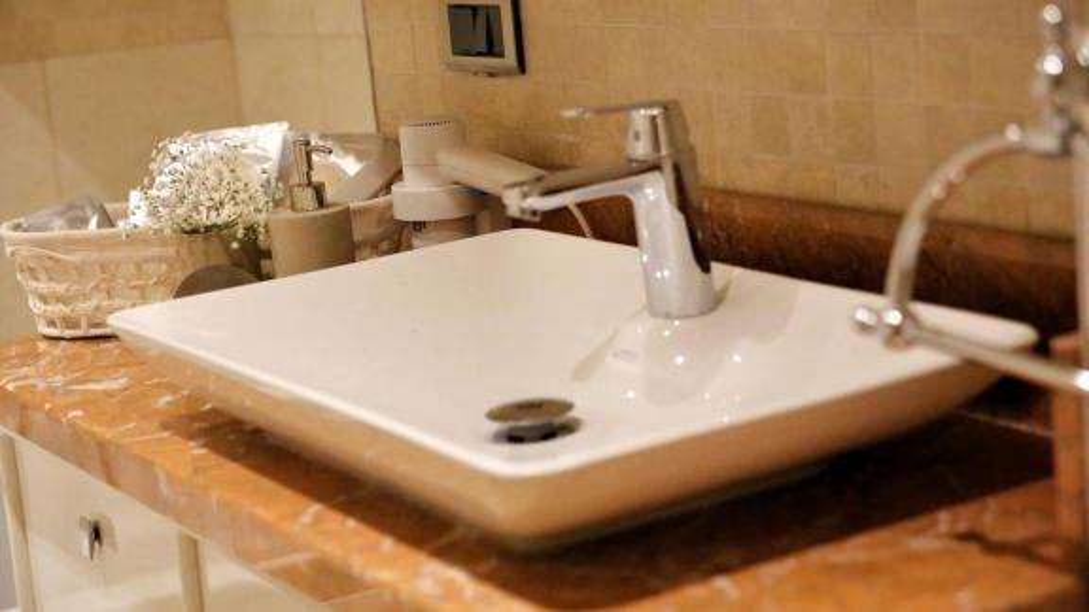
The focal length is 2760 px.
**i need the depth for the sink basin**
Approximately 2.33 metres

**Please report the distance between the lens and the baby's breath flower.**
Approximately 2.65 metres

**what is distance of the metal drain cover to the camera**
Approximately 2.18 metres

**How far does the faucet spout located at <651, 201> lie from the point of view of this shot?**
Approximately 2.27 metres

